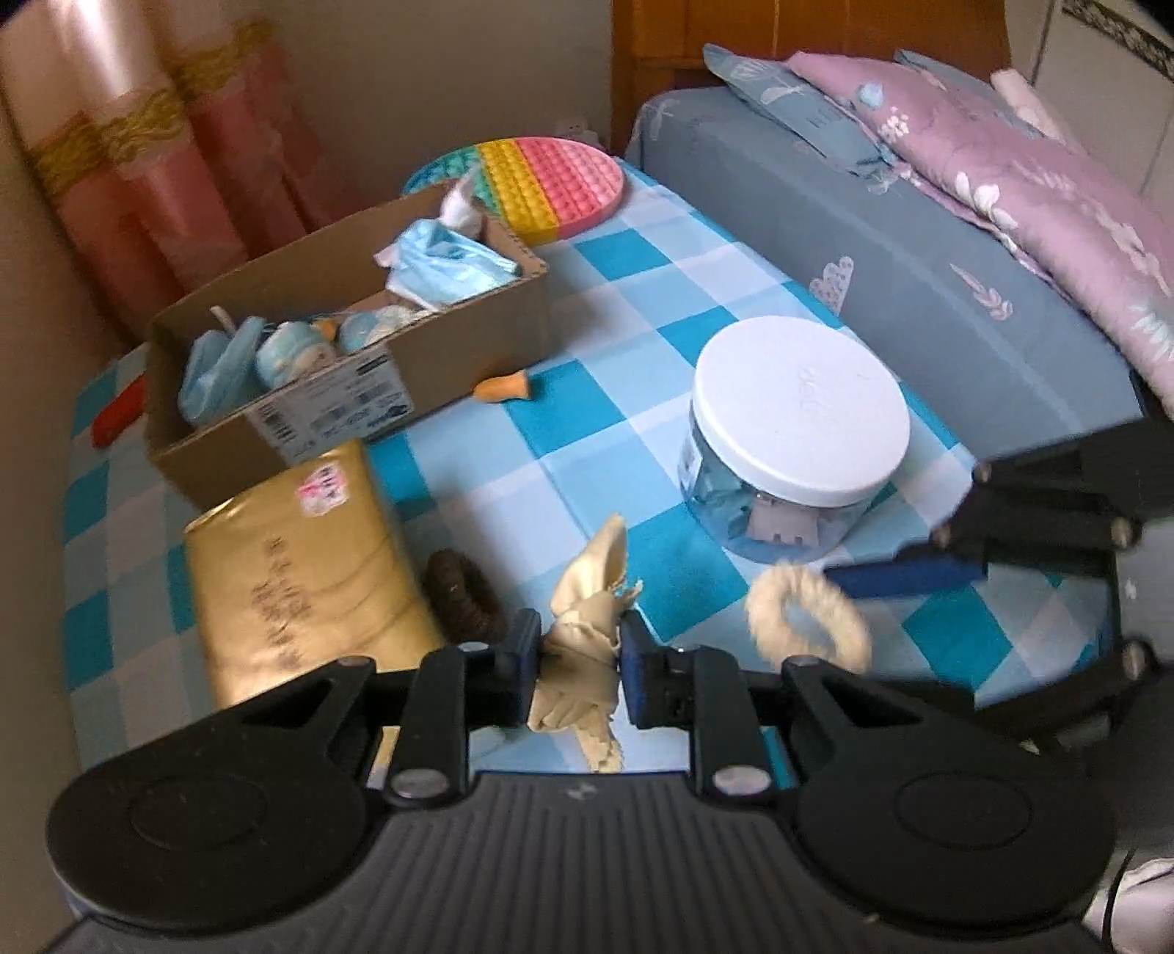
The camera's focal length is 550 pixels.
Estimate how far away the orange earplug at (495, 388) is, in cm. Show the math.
Physical span ≈ 3.3 cm
Opposite edges: (472, 391), (530, 384)
Span in pixels = √((530 − 472)² + (391 − 384)²) = 58 px
Distance from the camera = focal length × physical span ÷ span in pixels = 550 × 3.3 ÷ 58 = 31.3 cm
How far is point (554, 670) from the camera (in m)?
0.141
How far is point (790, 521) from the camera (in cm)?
21.5
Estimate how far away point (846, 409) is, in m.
0.209
